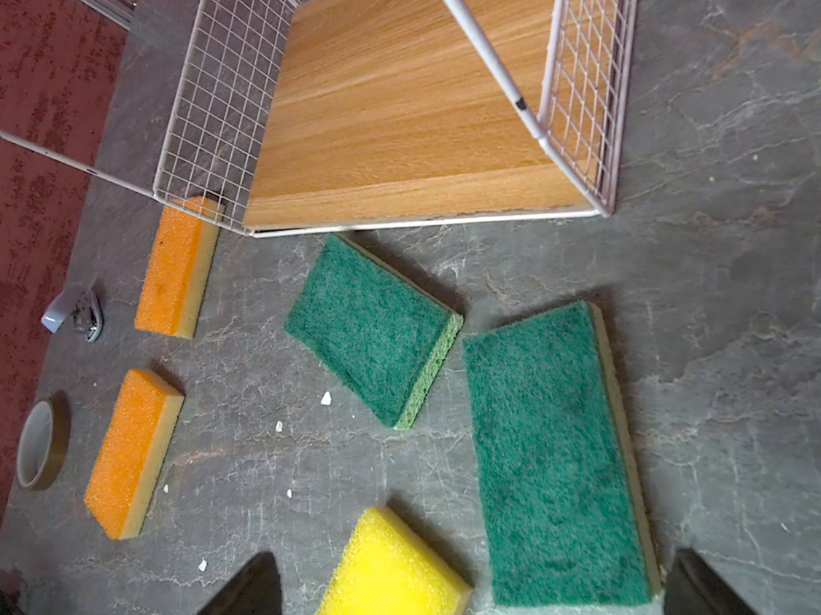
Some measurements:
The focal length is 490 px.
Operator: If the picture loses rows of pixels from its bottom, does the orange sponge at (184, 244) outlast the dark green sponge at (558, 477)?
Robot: yes
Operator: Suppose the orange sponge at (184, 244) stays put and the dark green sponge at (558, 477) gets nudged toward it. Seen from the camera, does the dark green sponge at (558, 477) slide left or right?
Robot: left
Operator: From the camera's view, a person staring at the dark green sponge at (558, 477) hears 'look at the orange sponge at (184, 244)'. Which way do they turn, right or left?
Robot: left
